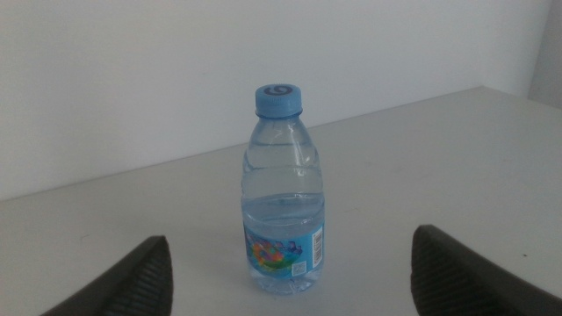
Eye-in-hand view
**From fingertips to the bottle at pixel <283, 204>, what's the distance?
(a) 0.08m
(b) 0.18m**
(b)

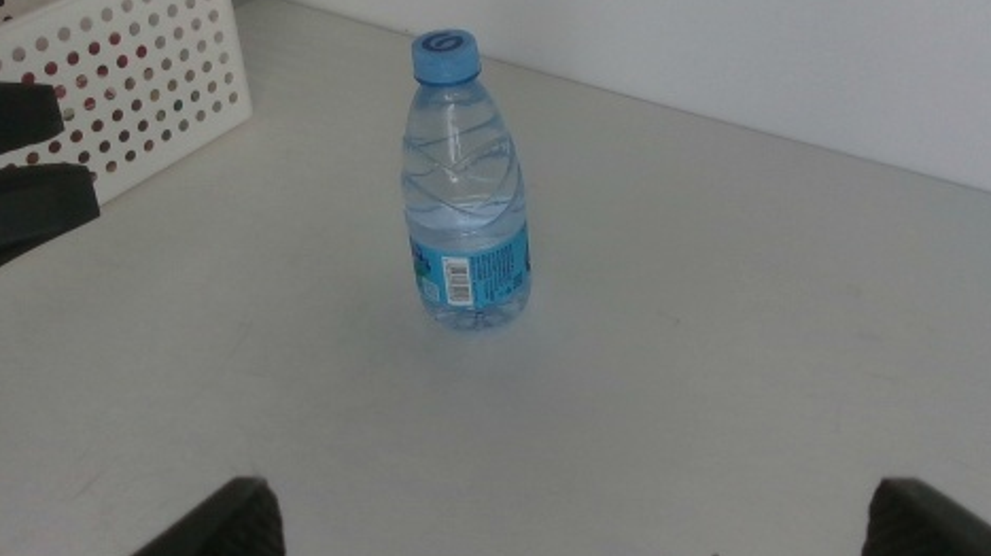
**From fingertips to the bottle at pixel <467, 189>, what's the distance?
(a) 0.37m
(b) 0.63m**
(a)

